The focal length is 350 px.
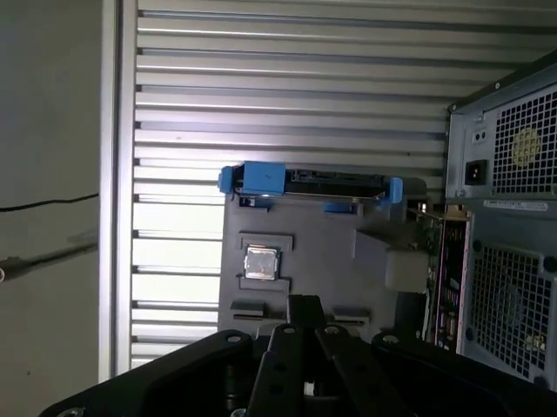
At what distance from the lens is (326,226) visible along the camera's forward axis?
370 millimetres

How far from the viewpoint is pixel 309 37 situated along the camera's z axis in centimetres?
36.9

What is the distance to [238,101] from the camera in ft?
1.219

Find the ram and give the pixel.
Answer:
[439, 269]

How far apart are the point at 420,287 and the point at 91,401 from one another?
21.2 cm

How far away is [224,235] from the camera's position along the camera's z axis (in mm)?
371

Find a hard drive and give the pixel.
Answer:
(305, 181)

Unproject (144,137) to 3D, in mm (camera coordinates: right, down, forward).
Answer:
(-146, -82, 372)

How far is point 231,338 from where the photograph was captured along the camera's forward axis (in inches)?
4.45

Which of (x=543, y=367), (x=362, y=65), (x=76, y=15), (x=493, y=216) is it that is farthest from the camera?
(x=76, y=15)

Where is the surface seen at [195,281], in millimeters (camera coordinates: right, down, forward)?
(-93, 76, 380)

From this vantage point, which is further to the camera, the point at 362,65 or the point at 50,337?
the point at 50,337

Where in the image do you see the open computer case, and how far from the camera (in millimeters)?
(504, 261), 273 millimeters

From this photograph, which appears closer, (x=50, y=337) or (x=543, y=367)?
(x=543, y=367)

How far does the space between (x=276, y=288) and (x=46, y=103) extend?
121.9cm

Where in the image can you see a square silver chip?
(262, 262)

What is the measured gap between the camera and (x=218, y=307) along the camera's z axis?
1.242 feet

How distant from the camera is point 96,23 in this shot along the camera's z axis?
1.147m

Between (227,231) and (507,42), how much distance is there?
368 millimetres

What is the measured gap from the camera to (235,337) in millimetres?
113

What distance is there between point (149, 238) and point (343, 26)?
0.313 m

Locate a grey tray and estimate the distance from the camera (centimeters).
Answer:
[336, 261], 37.2 centimeters
